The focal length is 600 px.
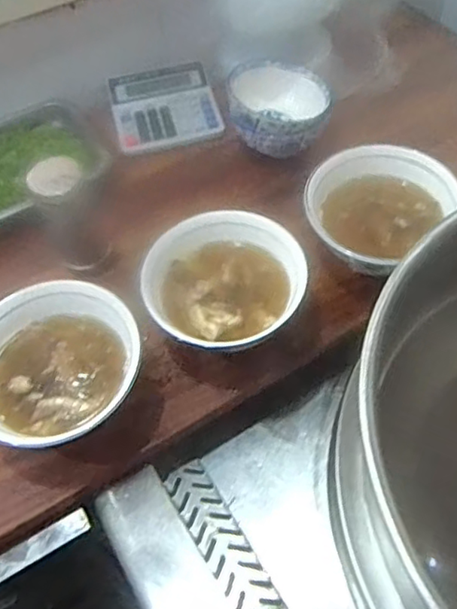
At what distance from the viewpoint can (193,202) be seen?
31.95 inches

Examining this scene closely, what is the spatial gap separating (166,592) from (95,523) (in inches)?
4.07

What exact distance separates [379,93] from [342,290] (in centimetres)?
36.3

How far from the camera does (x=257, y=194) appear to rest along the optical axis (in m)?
0.827

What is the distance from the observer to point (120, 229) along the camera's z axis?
0.791 metres

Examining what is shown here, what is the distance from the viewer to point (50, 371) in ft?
2.090

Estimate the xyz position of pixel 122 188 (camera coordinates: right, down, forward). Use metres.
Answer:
(-0.145, -0.160, 0.821)

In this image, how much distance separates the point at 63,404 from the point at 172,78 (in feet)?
1.880

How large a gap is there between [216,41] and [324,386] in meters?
0.582

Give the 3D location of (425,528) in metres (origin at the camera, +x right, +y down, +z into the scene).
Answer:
(0.233, 0.263, 0.715)

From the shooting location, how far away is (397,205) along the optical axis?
727 millimetres

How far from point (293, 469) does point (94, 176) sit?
0.467 metres

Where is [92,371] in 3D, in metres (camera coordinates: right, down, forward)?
(-0.144, 0.070, 0.644)

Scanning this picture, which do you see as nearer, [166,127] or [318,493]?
[318,493]

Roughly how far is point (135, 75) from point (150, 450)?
0.604m

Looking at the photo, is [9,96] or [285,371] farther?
[9,96]

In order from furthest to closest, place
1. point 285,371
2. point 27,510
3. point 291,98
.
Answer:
point 291,98, point 285,371, point 27,510

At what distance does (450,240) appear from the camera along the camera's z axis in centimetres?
61.1

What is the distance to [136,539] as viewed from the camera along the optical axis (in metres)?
0.637

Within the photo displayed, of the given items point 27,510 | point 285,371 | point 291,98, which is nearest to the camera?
point 27,510

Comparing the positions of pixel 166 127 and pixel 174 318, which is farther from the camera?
pixel 166 127

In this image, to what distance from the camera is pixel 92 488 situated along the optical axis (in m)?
0.648

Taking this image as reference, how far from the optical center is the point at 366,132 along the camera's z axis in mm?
875
